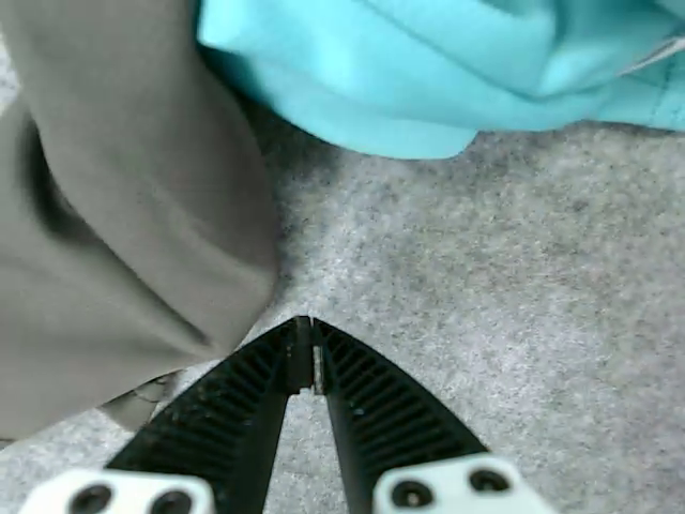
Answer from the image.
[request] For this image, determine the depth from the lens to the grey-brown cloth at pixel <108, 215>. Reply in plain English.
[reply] Looks like 11.5 centimeters.
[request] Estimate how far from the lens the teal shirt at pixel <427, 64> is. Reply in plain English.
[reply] It's 7.8 centimeters away.
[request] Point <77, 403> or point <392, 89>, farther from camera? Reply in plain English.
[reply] My answer is point <77, 403>.
